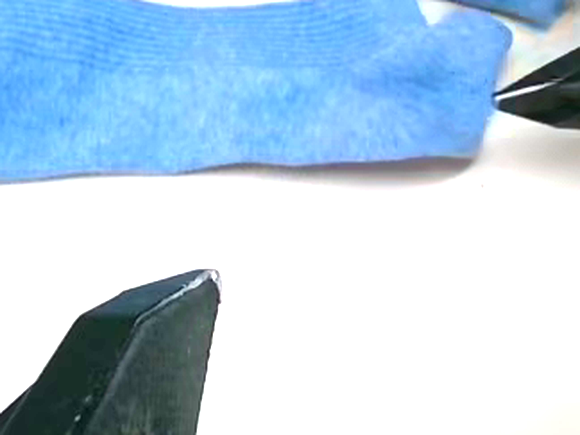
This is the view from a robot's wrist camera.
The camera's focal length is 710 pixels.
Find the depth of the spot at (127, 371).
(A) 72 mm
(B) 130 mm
(A)

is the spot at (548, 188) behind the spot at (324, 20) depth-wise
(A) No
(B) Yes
(A)

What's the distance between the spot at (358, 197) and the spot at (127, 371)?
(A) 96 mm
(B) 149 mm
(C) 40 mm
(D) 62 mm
(B)

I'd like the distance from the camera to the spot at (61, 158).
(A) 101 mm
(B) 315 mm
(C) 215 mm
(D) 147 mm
(C)

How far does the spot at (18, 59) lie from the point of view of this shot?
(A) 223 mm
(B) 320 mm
(A)

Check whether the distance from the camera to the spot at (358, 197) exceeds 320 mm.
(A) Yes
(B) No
(B)

